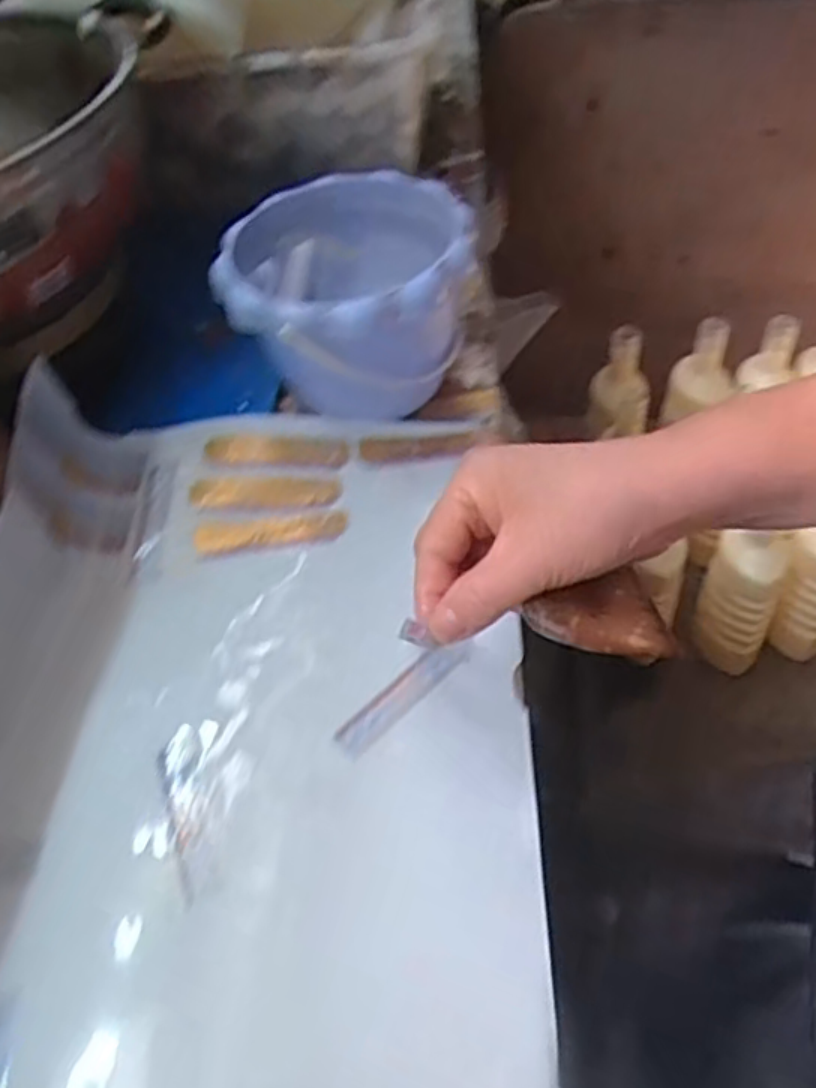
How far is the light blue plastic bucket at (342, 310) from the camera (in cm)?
56.4
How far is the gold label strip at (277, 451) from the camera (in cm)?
55.6
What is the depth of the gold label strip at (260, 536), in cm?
52.7
